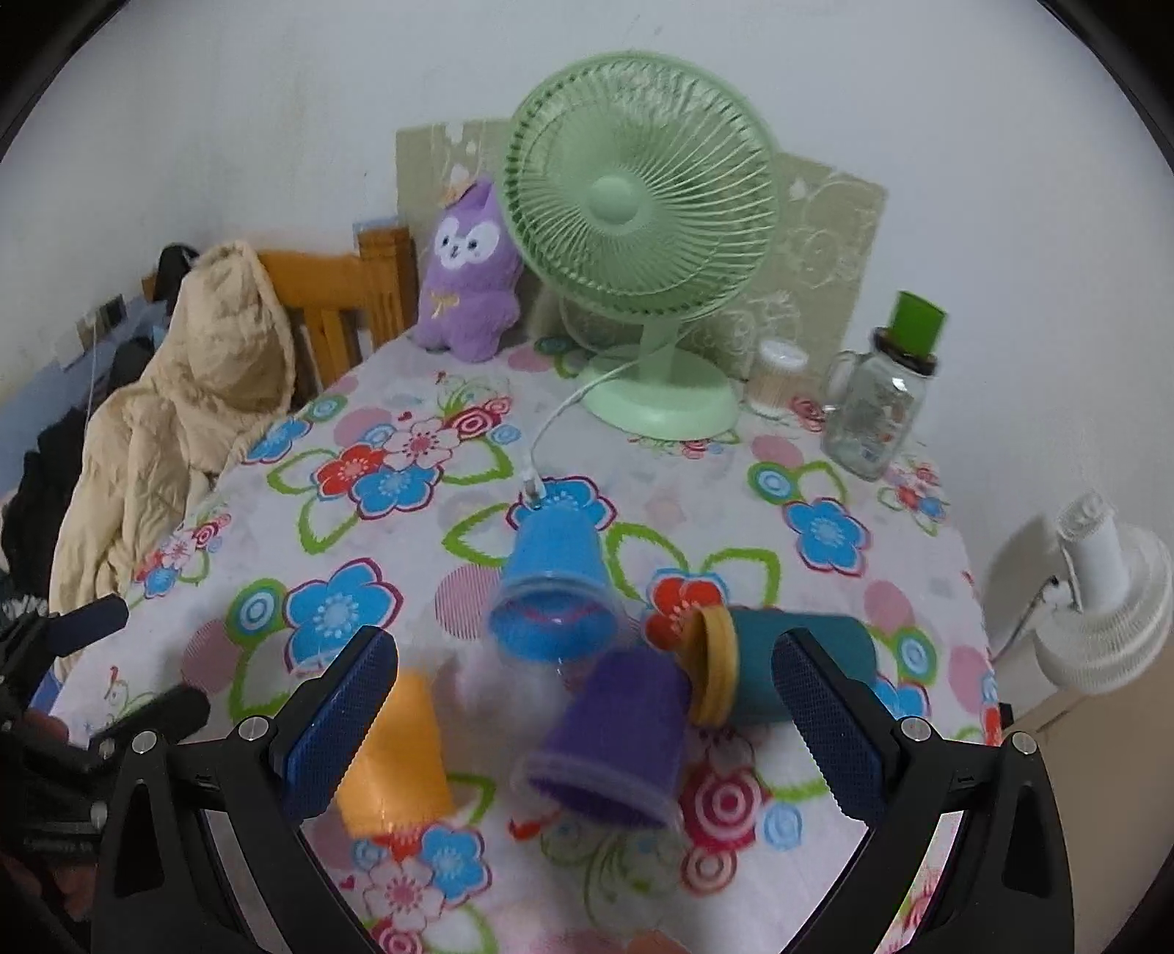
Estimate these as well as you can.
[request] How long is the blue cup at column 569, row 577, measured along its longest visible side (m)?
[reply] 0.091
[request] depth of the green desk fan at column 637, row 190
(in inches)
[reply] 9.4
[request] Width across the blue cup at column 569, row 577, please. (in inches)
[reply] 2.4
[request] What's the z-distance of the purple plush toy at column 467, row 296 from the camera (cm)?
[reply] 45.2
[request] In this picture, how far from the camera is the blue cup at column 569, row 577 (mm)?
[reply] 209
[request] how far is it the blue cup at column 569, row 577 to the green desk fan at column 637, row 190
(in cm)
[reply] 24.0
